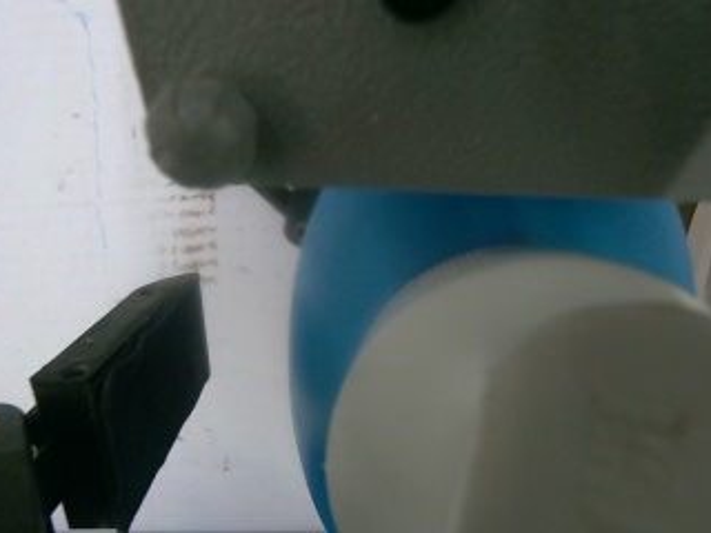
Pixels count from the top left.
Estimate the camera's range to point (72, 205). 318mm
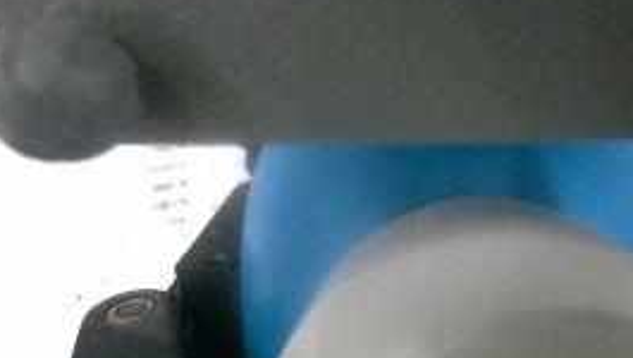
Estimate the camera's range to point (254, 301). 81mm
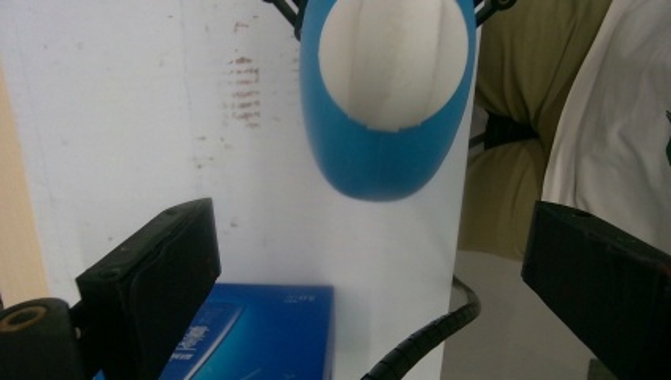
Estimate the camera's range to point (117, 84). 366mm
